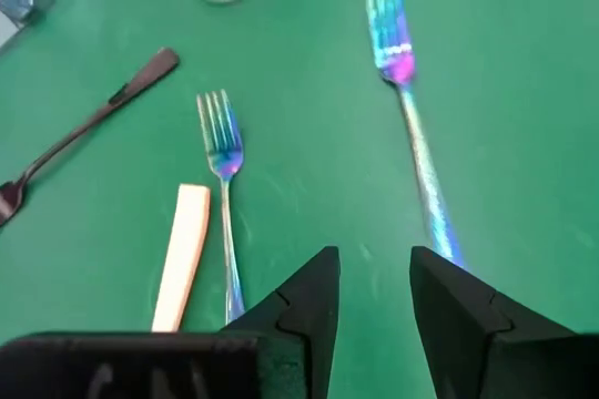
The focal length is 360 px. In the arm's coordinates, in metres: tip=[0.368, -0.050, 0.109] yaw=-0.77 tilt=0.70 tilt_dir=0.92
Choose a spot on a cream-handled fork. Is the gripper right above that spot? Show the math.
Cream-handled fork: at (180, 257)
Where the gripper would land: (374, 293)
Error right in the image ≈ -0.117 m
Error up in the image ≈ 0.020 m
Image right, in the arm's axes = (cos(yaw), sin(yaw)) = (cos(-0.77), sin(-0.77)) = (0.718, -0.696)
Image up, in the arm's axes = (-sin(yaw), cos(yaw)) = (0.696, 0.718)
Move = error right × image right + error up × image up = -0.117 × (0.718, -0.696) + 0.020 × (0.696, 0.718) = (-0.070, 0.096) m
New position = tip + move = (0.368, -0.050) + (-0.070, 0.096) = (0.298, 0.046) m
Length of the move = √((-0.070)² + 0.096²) = 0.119 m
Lined up (within 0.02 m)? 0.119 ≥ 0.02, so no
